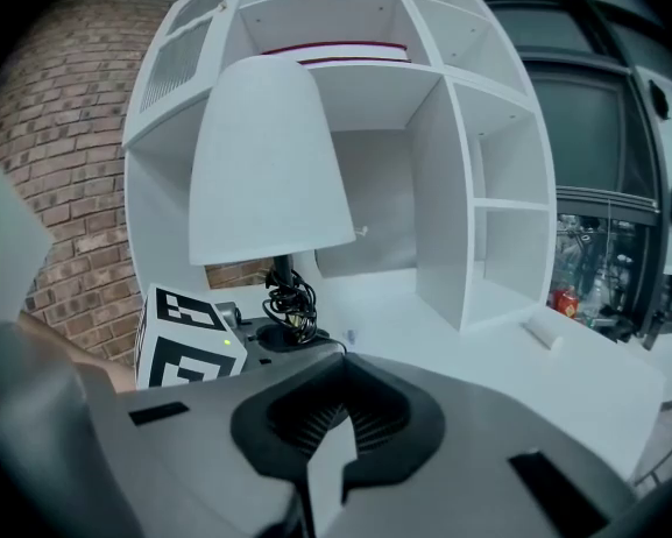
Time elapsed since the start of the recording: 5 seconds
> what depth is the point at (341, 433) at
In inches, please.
about 6.4 inches
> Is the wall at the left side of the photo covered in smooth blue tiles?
No, the wall at the left side is made of brick.
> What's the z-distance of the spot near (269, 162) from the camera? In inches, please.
about 4.0 inches
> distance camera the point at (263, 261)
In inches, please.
about 31.6 inches
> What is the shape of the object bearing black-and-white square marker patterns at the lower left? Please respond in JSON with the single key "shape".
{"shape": "cube"}
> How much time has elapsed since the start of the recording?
The time elapsed since the start of the recording is 5 seconds.
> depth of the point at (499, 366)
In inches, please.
about 7.5 inches
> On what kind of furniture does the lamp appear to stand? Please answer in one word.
Desk
